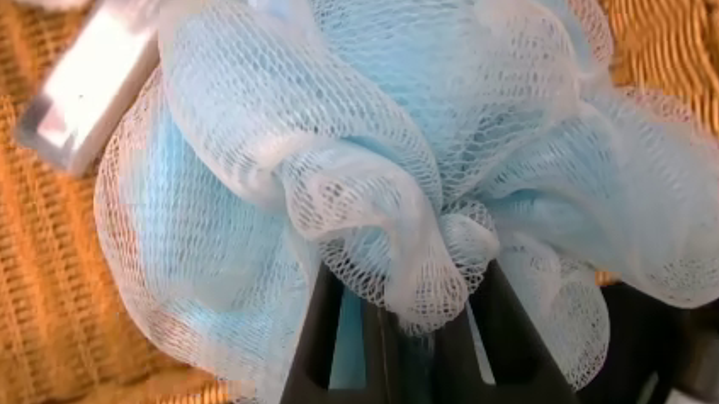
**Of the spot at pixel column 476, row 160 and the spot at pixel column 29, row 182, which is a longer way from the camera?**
spot at pixel column 29, row 182

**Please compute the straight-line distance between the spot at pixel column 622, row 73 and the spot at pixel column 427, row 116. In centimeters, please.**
21.4

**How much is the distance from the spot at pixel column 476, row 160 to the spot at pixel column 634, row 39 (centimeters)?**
19.9

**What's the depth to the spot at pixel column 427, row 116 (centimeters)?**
10.2

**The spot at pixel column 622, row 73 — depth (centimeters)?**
27.5

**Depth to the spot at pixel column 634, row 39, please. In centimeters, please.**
26.2

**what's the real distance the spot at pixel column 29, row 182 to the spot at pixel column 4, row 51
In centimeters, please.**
6.6

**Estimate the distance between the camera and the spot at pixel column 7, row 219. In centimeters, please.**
26.6

